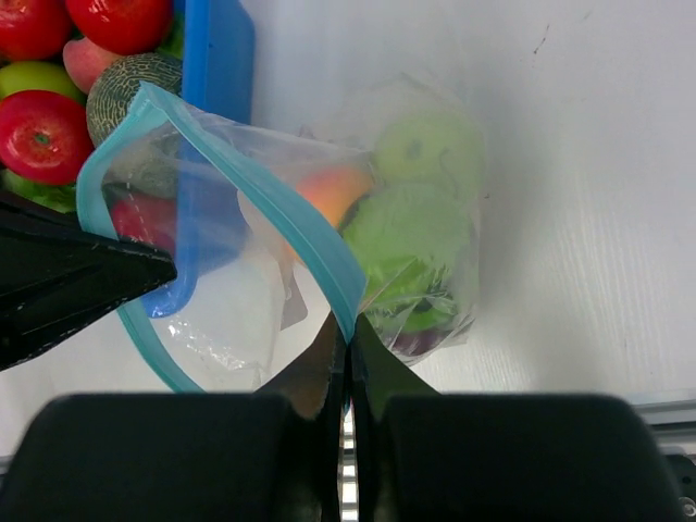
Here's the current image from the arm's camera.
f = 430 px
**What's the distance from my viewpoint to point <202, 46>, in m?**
0.300 meters

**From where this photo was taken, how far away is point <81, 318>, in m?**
0.195 meters

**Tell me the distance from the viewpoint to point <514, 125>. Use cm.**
35.8 centimeters

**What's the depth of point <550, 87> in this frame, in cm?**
34.7 centimeters

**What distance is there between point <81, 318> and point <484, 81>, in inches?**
13.5 inches

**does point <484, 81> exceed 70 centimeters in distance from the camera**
no

